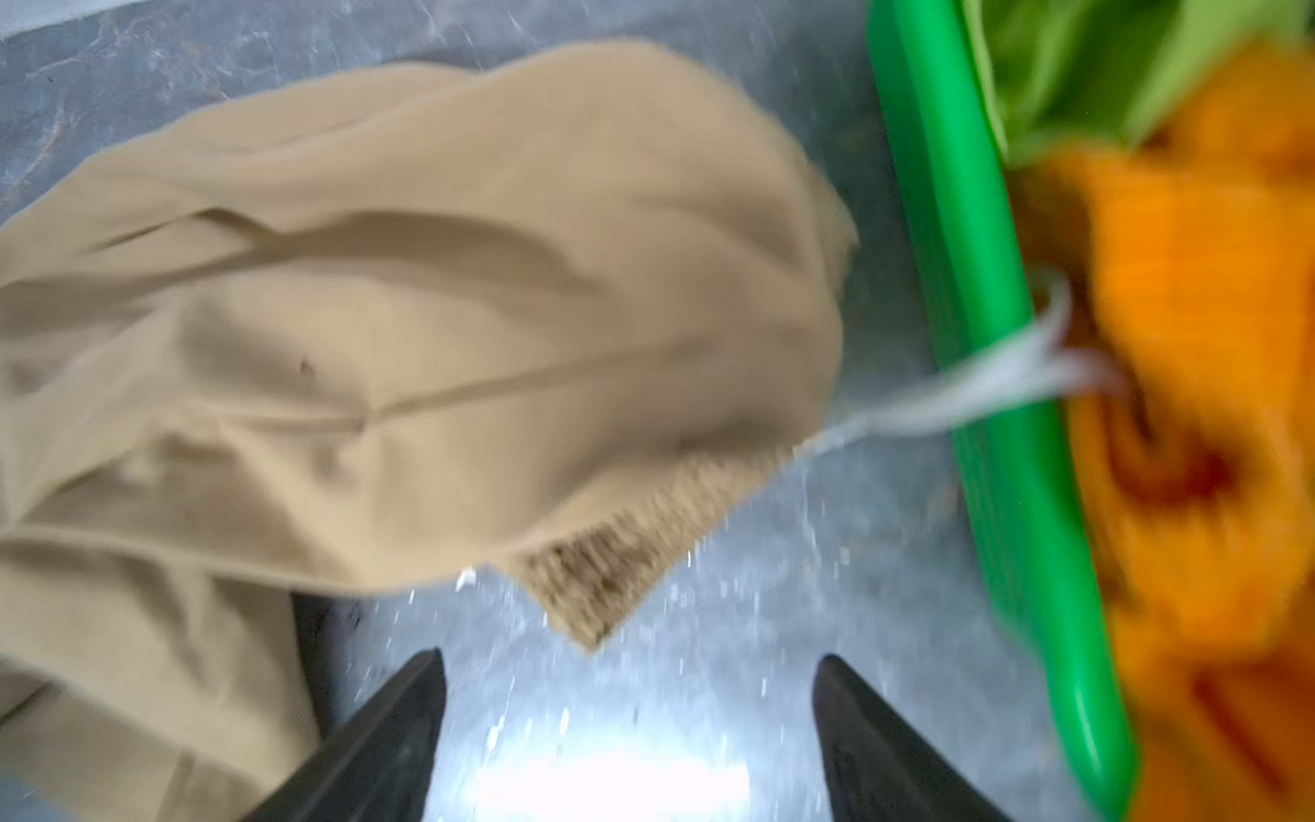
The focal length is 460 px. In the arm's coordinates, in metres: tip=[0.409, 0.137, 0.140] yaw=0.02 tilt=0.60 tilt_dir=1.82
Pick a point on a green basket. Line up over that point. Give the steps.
Green basket: pixel (946, 213)
Where the gripper would land: (666, 560)
Offset right in the image ≈ 0.086 m
Offset up in the image ≈ 0.105 m
Image right, in the arm's axes = (cos(yaw), sin(yaw)) = (cos(0.02), sin(0.02)) = (1.000, 0.020)
Image up, in the arm's axes = (-sin(yaw), cos(yaw)) = (-0.020, 1.000)
Move = offset right * image right + offset up * image up = 0.086 * (1.000, 0.020) + 0.105 * (-0.020, 1.000) = (0.084, 0.107) m
Goal = tip + move = (0.409, 0.137) + (0.084, 0.107) = (0.493, 0.244) m
Length of the move = sqrt(0.084^2 + 0.107^2) = 0.136 m
Lined up before the move (within 0.02 m)? 0.136 >= 0.02, so no
